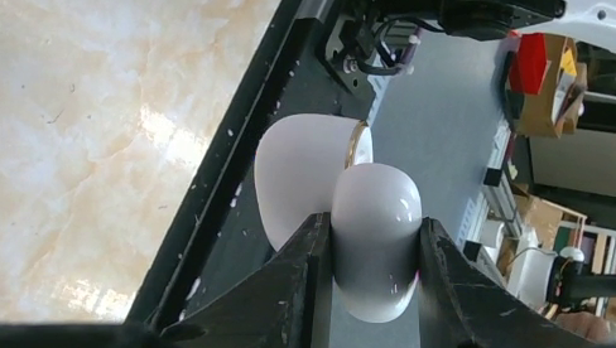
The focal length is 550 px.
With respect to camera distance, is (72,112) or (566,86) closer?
(72,112)

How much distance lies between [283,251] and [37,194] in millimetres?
182

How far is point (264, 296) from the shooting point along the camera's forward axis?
0.09 meters

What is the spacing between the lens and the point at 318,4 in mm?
403

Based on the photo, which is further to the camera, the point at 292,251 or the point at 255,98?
the point at 255,98

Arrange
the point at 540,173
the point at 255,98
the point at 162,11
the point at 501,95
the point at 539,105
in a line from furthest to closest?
the point at 540,173, the point at 539,105, the point at 501,95, the point at 255,98, the point at 162,11

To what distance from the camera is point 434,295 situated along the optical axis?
9.8 centimetres

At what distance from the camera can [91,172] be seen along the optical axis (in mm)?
279

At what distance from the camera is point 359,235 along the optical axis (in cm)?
12.8

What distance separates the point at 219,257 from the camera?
364 millimetres

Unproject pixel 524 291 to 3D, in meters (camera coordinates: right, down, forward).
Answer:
(0.418, 0.228, 1.015)

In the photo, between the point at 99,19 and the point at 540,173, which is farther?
the point at 540,173

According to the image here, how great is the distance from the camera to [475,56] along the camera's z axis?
71.5cm

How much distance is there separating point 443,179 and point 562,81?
273.7cm

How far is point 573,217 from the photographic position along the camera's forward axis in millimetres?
3728

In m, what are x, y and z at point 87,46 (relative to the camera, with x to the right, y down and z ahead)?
(-0.101, -0.060, 0.265)

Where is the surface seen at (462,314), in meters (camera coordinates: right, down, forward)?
(0.023, 0.021, 0.080)

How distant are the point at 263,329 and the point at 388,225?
5.6 centimetres

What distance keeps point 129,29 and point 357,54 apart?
207 millimetres

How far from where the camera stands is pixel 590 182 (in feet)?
15.55

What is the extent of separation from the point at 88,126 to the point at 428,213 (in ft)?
1.54

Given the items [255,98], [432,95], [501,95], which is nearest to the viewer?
[255,98]

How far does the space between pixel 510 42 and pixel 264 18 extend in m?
0.61
